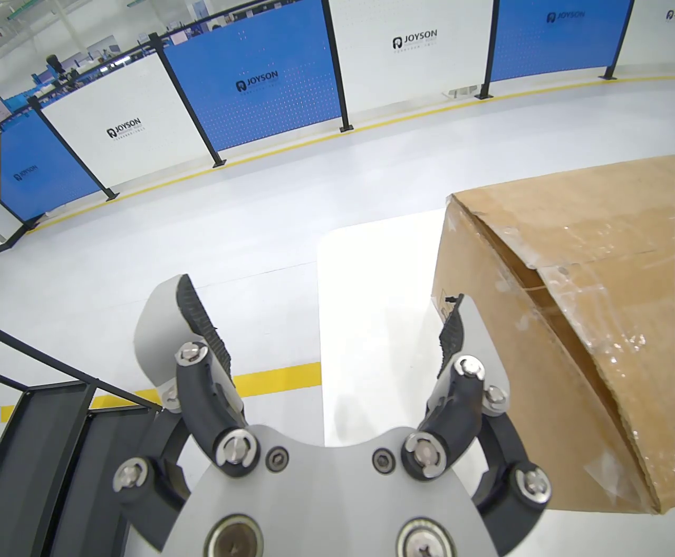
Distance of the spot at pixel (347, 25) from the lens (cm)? 200.7 cm
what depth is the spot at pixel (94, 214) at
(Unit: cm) 260.7 cm
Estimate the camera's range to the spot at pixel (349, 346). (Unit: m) 0.327 m
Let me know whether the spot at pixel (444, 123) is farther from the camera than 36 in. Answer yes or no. yes
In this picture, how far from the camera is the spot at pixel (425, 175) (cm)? 174.0 cm
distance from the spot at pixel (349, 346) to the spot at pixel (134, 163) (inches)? 134.3 in
